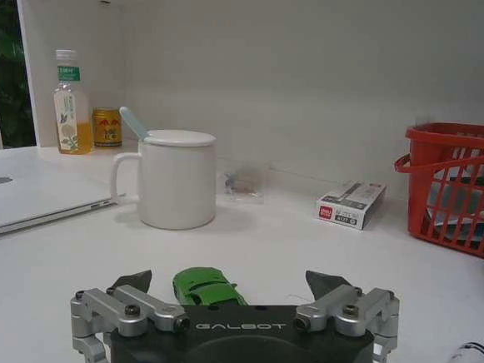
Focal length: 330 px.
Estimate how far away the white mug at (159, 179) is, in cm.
35.2
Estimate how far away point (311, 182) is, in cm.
55.7
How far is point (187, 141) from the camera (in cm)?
32.9
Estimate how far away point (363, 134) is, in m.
0.517
